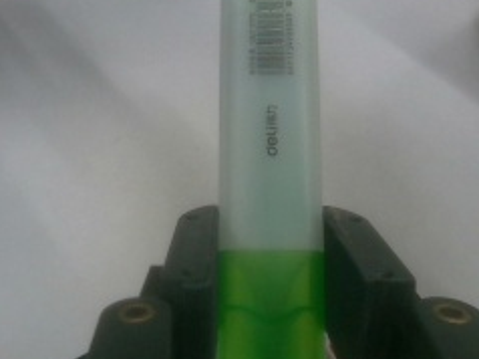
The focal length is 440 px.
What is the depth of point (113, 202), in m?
0.182
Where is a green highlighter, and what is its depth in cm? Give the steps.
Location: (270, 172)
Edges: (220, 204), (321, 204)
Size in the image = 321 - 220 = 101 px
Real size ≈ 1.9 cm
Distance from the camera = focal length × real size / size in the image = 440 × 1.9 / 101 = 8.3 cm
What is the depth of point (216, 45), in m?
0.223
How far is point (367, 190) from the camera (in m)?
0.178
